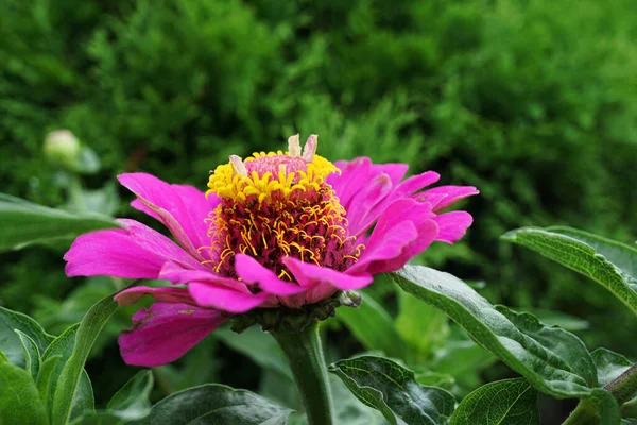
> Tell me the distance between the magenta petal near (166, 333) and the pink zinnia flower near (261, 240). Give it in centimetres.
about 2.6 cm
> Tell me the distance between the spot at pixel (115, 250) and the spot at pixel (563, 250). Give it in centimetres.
about 7.3 cm
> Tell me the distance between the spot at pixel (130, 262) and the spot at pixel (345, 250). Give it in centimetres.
about 4.2 cm
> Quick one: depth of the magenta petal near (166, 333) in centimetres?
about 15.9 cm
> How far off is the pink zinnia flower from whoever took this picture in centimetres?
about 17.5 cm
